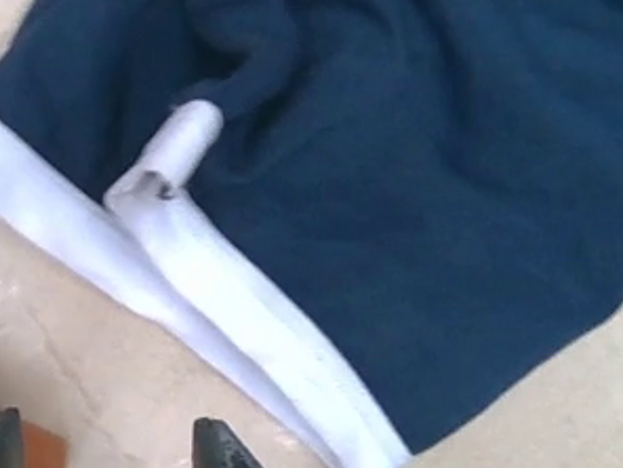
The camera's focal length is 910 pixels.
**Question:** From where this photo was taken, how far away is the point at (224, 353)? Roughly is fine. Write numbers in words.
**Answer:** Two hundred thirty millimetres.

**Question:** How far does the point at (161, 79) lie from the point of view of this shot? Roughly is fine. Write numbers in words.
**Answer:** Two hundred twelve millimetres.

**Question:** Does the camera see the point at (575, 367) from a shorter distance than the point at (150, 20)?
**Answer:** No.

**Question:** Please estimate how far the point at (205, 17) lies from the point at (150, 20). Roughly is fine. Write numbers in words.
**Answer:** Fourteen millimetres.

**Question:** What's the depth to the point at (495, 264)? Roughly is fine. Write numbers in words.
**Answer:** Two hundred twenty-nine millimetres.

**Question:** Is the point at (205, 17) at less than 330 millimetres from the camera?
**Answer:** Yes.

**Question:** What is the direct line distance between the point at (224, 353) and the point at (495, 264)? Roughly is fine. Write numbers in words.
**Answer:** Sixty-nine millimetres.

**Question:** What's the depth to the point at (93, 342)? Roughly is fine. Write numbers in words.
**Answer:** Two hundred twenty-five millimetres.

